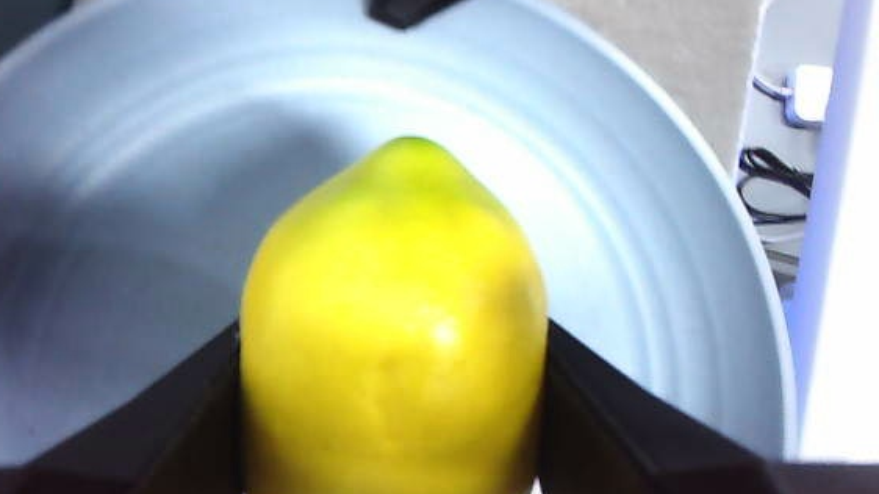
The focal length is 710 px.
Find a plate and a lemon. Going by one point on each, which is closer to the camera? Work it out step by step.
Plate: at (74, 225), depth ≈ 19.5 cm
Lemon: at (394, 313), depth ≈ 9.9 cm
Depths: 9.9 < 19.5
Closer to the camera: lemon
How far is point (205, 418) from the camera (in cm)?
10.3
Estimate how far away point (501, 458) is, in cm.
10.6
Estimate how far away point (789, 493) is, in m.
0.066
